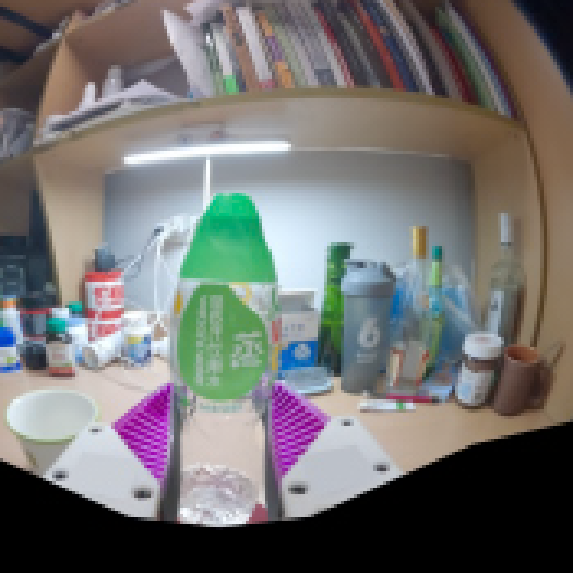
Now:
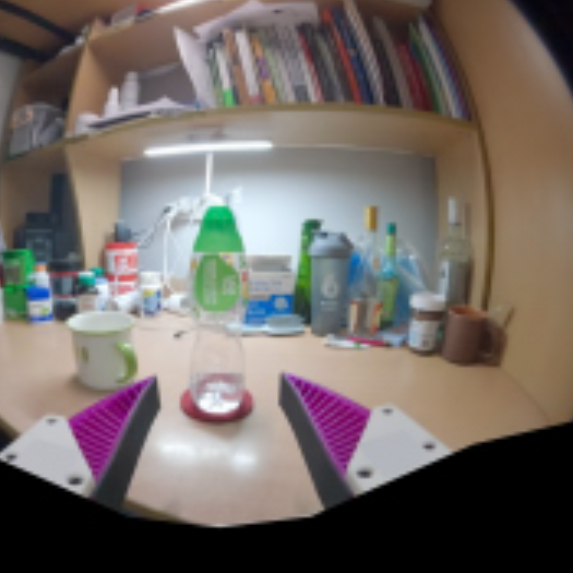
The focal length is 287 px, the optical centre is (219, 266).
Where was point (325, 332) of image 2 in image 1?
[359, 388]
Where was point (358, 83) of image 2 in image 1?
[396, 66]
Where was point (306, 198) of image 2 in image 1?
[328, 215]
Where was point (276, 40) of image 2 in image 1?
[288, 18]
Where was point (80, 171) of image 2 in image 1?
[52, 186]
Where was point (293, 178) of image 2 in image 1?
[310, 190]
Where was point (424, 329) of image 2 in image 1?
[478, 381]
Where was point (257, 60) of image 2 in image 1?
[266, 40]
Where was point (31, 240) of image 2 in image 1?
[2, 268]
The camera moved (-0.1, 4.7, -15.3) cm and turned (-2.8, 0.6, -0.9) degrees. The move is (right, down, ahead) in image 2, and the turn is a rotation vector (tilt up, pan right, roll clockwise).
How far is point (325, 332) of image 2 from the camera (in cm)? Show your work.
Same point in image 1: (359, 388)
Lens distortion: too large to triangulate
Estimated depth ≈ 56.4 cm
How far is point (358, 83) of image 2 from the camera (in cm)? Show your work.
Same point in image 1: (396, 66)
Lens distortion: too large to triangulate
Estimated depth ≈ 42.8 cm
